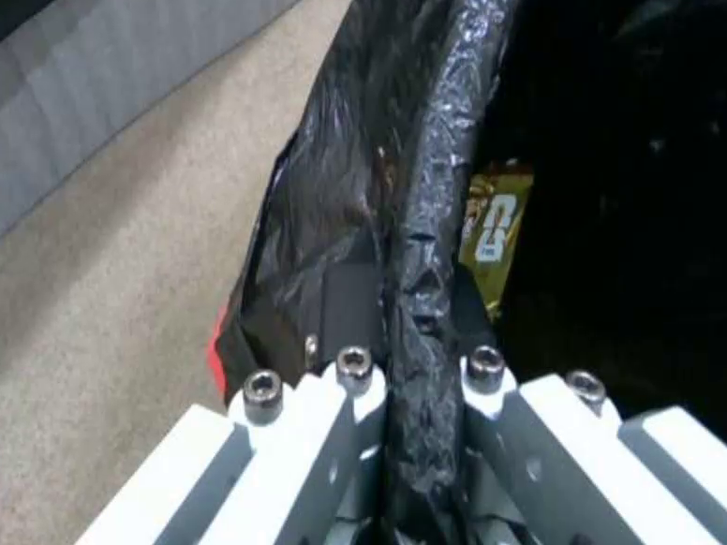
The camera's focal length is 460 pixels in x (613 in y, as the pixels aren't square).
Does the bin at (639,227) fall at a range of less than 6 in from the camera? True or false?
False
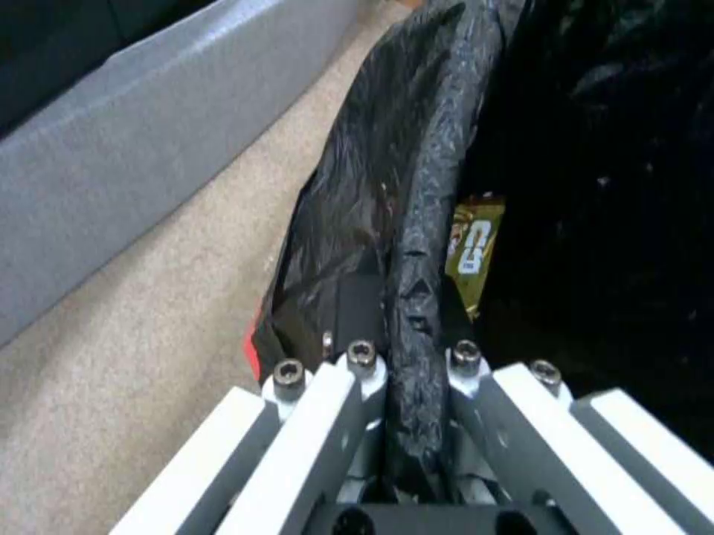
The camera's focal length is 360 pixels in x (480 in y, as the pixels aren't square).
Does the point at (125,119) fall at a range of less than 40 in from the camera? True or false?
True
